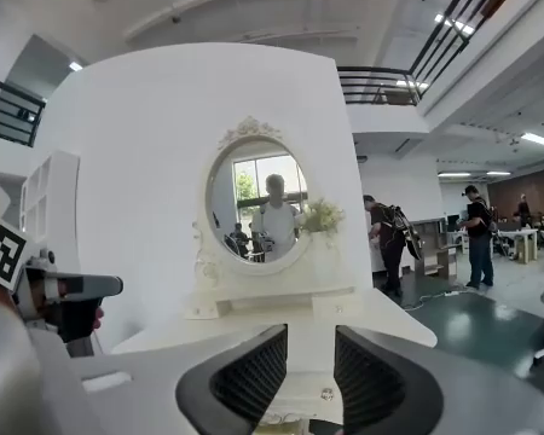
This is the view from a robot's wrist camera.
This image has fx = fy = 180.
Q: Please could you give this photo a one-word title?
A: Reflection
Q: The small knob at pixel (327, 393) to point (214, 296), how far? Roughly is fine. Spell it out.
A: sixty-two centimetres
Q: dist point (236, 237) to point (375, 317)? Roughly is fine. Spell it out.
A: seventy-one centimetres
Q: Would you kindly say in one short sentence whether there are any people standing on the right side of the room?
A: Yes, there are people standing on the right side of the room.
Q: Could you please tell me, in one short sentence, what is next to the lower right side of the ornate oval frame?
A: A bunch of greenery with small pale flowers is next to it.
